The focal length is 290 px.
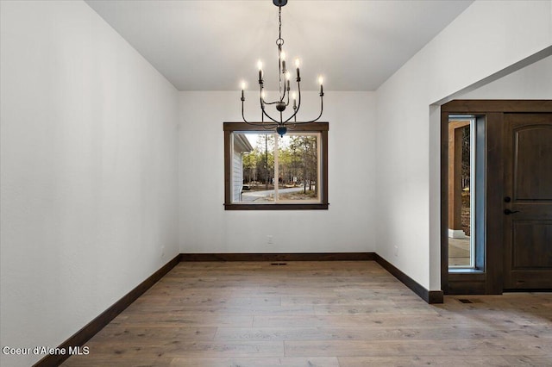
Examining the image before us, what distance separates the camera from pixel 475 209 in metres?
3.41

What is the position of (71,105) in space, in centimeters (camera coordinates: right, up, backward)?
(-155, 59, -222)

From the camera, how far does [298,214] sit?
15.8 ft

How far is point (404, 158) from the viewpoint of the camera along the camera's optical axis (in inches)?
145

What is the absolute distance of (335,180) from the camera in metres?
4.80

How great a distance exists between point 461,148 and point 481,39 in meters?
1.73

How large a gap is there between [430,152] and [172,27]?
9.51ft

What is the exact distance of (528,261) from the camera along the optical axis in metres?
3.37

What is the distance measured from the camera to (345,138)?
4805 millimetres

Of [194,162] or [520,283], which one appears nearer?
[520,283]

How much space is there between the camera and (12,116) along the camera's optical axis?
1722 millimetres

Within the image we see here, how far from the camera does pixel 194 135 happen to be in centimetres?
477

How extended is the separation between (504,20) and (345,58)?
1.66 m

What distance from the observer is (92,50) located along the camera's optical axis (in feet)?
8.18

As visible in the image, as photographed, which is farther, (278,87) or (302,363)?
(278,87)

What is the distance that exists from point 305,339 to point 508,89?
346cm

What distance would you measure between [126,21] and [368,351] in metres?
3.49

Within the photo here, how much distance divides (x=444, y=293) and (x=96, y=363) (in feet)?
11.3

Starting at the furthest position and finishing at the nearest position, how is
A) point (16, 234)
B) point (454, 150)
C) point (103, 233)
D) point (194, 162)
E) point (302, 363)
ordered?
point (194, 162) > point (454, 150) > point (103, 233) > point (302, 363) > point (16, 234)

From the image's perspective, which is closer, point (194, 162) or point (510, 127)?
point (510, 127)

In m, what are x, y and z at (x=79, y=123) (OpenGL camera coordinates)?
(-1.55, 0.47, -2.32)

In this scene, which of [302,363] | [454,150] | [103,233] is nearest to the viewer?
[302,363]

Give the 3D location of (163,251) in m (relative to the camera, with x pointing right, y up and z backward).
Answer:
(-1.55, -0.93, -4.05)
